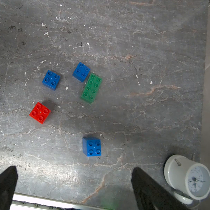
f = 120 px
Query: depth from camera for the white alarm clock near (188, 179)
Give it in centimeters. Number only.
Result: 32.4
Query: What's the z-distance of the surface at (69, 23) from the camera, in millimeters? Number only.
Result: 305
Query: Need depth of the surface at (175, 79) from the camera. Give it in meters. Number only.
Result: 0.419
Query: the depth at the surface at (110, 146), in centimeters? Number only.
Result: 30.9
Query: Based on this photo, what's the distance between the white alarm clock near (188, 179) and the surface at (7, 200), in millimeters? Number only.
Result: 369
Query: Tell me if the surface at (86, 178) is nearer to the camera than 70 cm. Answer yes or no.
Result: yes
